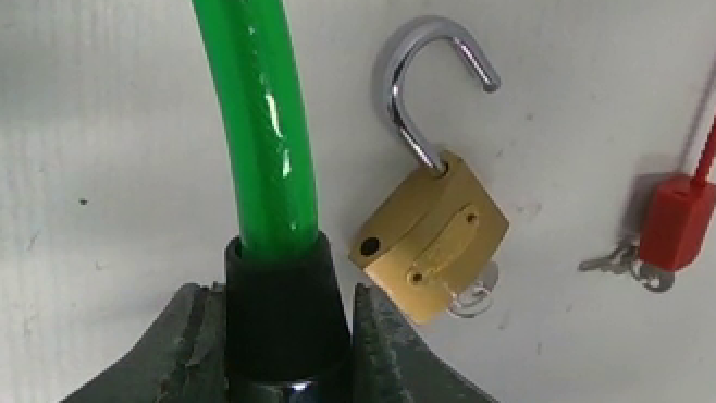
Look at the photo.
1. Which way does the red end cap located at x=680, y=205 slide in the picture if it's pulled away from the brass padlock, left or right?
right
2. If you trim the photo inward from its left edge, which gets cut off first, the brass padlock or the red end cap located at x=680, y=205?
the brass padlock
